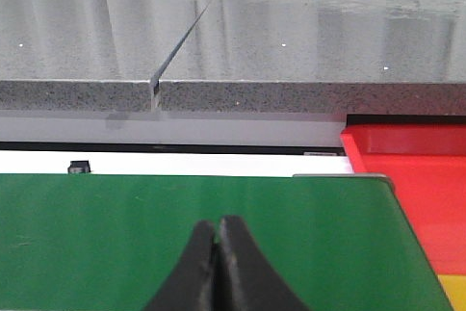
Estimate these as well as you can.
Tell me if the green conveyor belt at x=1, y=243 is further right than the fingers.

No

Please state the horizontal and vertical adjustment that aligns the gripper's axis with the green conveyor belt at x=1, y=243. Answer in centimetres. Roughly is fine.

Go 14cm left and 11cm down.

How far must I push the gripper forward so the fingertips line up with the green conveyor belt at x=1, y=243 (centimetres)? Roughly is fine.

17cm or so.

